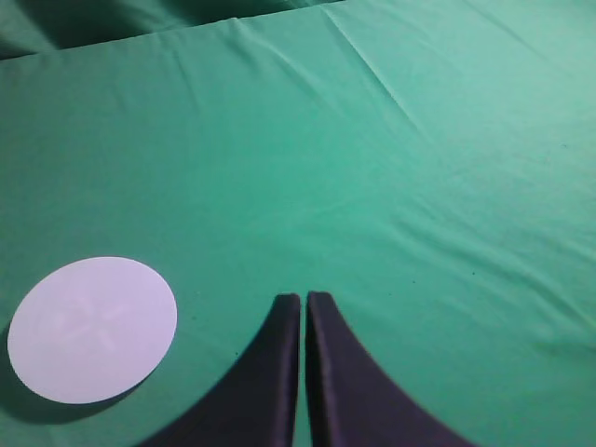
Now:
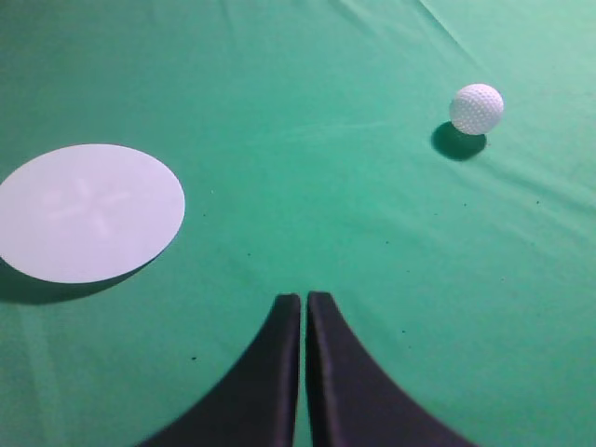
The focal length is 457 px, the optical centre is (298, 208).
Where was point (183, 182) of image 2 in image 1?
[172, 286]
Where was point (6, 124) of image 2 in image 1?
[3, 241]
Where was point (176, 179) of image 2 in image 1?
[165, 285]
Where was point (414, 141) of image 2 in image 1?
[369, 220]
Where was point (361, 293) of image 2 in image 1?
hidden
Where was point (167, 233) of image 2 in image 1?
[164, 341]
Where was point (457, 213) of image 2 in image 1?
[408, 292]
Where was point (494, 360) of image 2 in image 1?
hidden
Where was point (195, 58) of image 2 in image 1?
[167, 148]
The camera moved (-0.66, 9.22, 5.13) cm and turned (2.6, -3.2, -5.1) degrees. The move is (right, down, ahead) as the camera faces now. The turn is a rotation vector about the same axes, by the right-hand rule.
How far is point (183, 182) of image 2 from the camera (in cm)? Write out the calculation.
In image 1: (172, 286)
Lens distortion: small
Without the rotation = (172, 286) rotated by (-2.6, 3.2, 5.1) degrees = (191, 296)
Parallax in y = 296 - 182 = 114 px
Pixels from centre = 296 - 208 = 88 px
Depth = (focal length * move down - pixels from centre * move ahead) / parallax = (457 * 9.22 - 88 * 5.13) / 114 = (4213.54 - 451.44) / 114 = 3762.1 / 114 = 33.0 cm
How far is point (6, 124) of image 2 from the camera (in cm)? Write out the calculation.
In image 1: (3, 241)
Lens distortion: small
Without the rotation = (3, 241) rotated by (-2.6, 3.2, 5.1) degrees = (35, 236)
Parallax in y = 236 - 124 = 112 px
Pixels from centre = 236 - 208 = 28 px
Depth = (focal length * move down - pixels from centre * move ahead) / parallax = (457 * 9.22 - 28 * 5.13) / 112 = (4213.54 - 143.64) / 112 = 4069.9 / 112 = 36.3 cm
